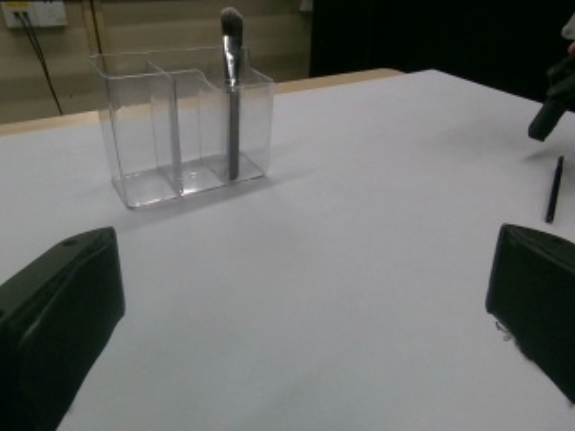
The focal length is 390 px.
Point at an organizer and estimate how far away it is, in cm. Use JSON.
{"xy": [164, 112], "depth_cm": 27.0}
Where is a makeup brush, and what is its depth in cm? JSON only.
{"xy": [232, 26], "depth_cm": 32.2}
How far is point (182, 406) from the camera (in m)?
0.18
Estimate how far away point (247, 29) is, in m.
1.67
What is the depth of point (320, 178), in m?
0.36
